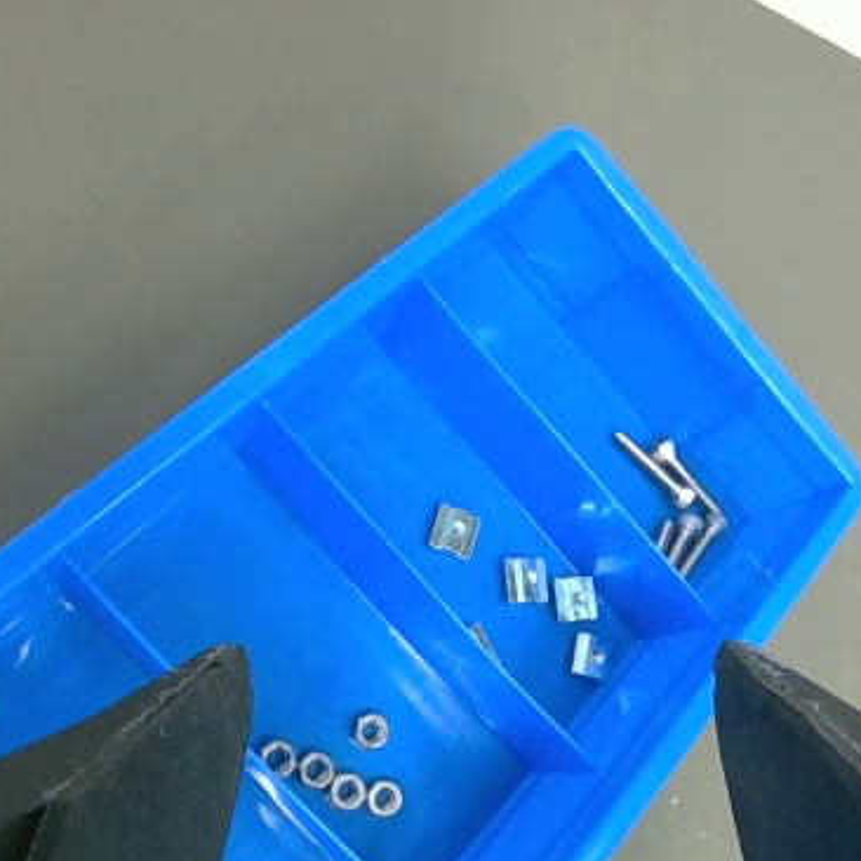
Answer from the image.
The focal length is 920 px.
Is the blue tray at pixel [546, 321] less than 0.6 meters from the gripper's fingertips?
Yes.
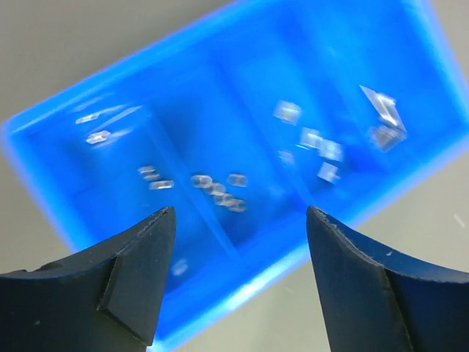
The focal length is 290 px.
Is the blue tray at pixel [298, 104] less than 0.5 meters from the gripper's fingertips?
Yes.
